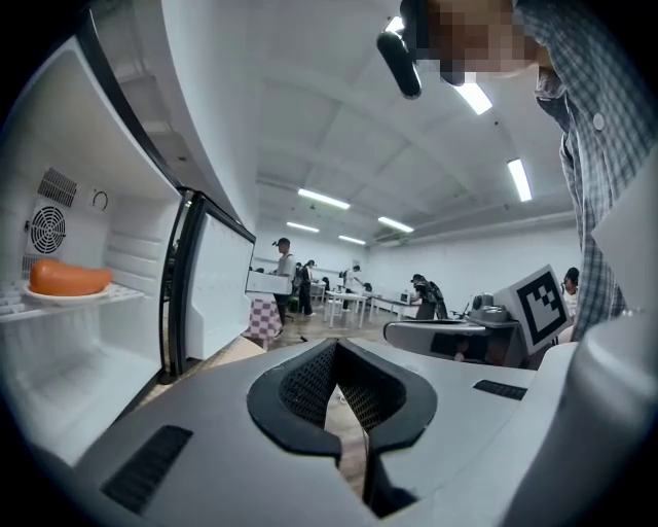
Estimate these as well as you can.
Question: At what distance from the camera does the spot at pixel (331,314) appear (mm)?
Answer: 3273 mm

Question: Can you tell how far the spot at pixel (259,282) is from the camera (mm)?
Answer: 1865 mm

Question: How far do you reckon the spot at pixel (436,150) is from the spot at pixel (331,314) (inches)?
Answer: 153.0 in

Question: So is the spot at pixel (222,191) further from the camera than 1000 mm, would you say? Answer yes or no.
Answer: yes

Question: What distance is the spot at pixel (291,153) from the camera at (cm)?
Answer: 281.2 cm

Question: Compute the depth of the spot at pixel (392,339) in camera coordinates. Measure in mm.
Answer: 152 mm

